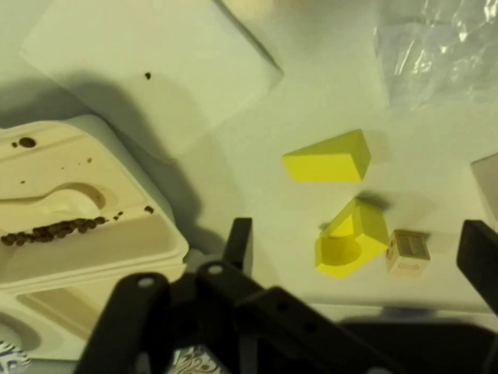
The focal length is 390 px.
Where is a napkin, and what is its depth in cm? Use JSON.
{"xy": [154, 63], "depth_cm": 25.0}
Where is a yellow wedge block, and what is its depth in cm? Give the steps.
Pixel: (326, 168)
Opposite edges: (291, 177), (369, 151)
Size in pixels = √((369 − 291)² + (177 − 151)²) = 82 px
Actual size ≈ 6.5 cm
Distance = focal length × actual size ÷ size in pixels = 390 × 6.5 ÷ 82 = 30.9 cm
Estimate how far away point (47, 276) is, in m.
0.367
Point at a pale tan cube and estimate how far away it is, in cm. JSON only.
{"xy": [408, 253], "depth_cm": 34.5}
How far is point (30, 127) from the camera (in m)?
0.237
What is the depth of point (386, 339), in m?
0.088
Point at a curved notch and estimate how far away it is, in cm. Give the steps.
Pixel: (371, 229)
Opposite edges: (322, 271), (382, 211)
Size in pixels = √((382 − 322)² + (271 − 211)²) = 85 px
Actual size ≈ 7.4 cm
Distance = focal length × actual size ÷ size in pixels = 390 × 7.4 ÷ 85 = 34.0 cm
